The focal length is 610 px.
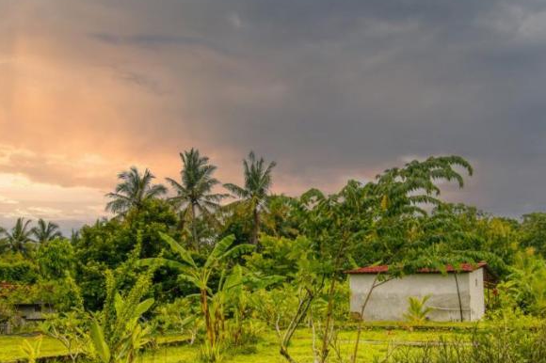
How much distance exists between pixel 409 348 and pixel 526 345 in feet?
6.23

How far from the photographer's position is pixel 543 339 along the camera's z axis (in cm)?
747

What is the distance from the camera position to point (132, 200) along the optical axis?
43.8 metres

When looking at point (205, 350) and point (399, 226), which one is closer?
point (399, 226)

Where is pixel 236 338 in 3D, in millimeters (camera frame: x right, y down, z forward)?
(-795, 3551, 13706)

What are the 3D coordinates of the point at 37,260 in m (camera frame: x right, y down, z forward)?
(-10.96, 3.79, 29.33)

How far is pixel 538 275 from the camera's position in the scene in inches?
905

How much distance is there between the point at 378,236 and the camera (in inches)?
260

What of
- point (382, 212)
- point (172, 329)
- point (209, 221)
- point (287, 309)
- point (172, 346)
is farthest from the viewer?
point (209, 221)

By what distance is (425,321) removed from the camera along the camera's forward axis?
23744 mm

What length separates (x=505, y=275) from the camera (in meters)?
29.0

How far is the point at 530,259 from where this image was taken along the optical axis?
3011 centimetres

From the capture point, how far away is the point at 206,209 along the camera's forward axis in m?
44.9

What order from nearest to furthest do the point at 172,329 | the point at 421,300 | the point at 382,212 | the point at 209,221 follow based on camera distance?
the point at 382,212 → the point at 172,329 → the point at 421,300 → the point at 209,221

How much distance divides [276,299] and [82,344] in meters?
4.09

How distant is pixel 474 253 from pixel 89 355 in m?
6.84

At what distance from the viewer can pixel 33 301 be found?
30.8 m

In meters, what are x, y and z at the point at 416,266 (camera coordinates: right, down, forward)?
(1.65, 0.98, 6.90)

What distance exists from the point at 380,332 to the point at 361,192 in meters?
14.8

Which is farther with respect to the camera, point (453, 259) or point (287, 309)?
point (287, 309)

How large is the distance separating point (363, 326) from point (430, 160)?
16.9 m

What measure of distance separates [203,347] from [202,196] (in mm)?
32780

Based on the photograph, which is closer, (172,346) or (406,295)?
(172,346)
